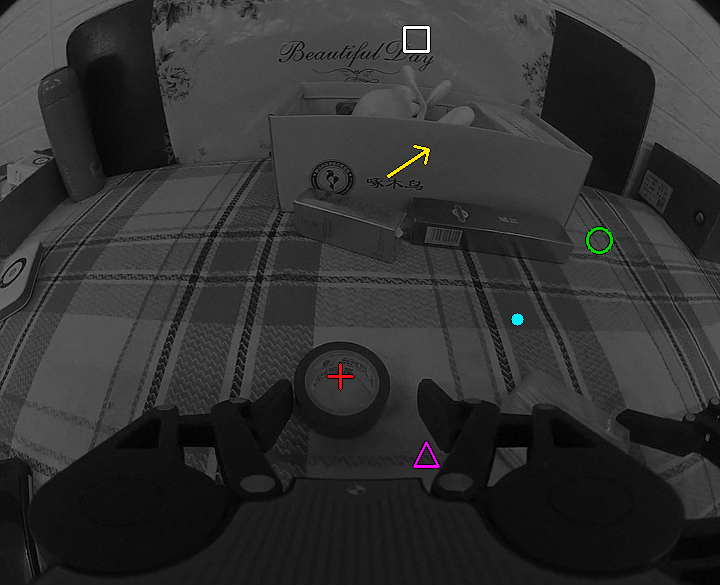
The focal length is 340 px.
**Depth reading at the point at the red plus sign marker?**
It's 15.9 cm away.

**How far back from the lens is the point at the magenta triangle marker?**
I'd say 14.6 cm.

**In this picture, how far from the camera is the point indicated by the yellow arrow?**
Roughly 22.9 cm from the viewpoint.

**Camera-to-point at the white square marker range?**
Roughly 27.9 cm from the viewpoint.

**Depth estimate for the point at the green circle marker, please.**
I'd estimate 28.8 cm.

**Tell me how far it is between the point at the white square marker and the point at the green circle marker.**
29.7 cm or so.

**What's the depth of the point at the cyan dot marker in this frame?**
Roughly 20.7 cm from the viewpoint.

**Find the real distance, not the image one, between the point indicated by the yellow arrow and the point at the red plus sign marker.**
Approximately 17.8 cm.

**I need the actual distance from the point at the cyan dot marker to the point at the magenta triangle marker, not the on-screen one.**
I'd say 11.5 cm.

